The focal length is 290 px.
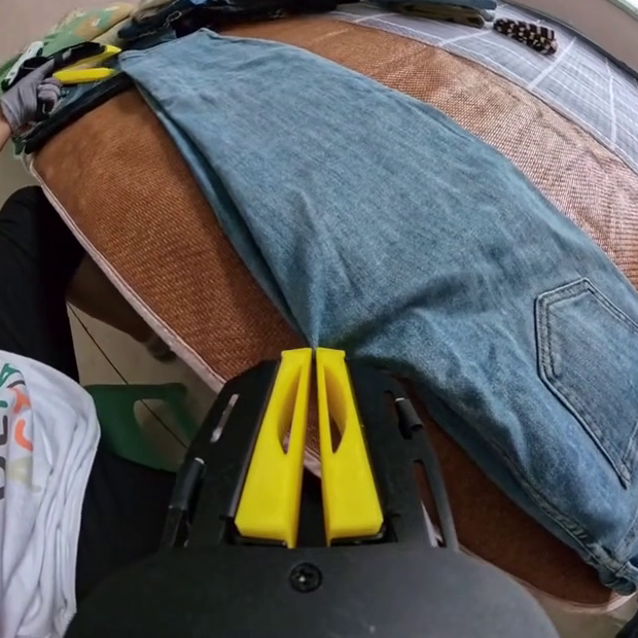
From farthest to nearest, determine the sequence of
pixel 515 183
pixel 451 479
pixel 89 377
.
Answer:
pixel 89 377, pixel 515 183, pixel 451 479

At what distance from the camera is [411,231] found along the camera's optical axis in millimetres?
334

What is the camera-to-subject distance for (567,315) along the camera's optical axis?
0.284 m

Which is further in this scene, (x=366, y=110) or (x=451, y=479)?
(x=366, y=110)

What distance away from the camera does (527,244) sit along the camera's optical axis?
313 mm

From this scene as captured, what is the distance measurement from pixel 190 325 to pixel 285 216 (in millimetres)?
174

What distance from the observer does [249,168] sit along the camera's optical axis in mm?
372

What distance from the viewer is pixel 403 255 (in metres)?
0.316

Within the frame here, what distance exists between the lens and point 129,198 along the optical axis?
411 millimetres

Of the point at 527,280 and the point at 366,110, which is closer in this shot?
the point at 527,280

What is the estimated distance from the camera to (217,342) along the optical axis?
0.329 metres

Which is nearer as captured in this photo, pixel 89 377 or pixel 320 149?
pixel 320 149

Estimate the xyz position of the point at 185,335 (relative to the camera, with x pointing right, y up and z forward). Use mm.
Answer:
(-166, -17, 341)

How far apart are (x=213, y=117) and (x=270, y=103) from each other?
101mm

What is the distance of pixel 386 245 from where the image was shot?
32.5 centimetres

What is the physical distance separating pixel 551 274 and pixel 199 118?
23.24 inches

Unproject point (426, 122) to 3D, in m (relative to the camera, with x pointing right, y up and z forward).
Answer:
(0.172, 0.331, 0.411)

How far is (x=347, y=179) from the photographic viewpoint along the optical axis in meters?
0.362

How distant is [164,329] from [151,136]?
0.399m

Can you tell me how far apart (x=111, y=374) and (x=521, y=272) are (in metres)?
1.613

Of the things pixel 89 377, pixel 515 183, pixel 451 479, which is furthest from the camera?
pixel 89 377

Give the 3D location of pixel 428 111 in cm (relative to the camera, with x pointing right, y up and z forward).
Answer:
(18.1, 36.4, 41.8)

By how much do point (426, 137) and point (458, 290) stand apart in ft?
0.911
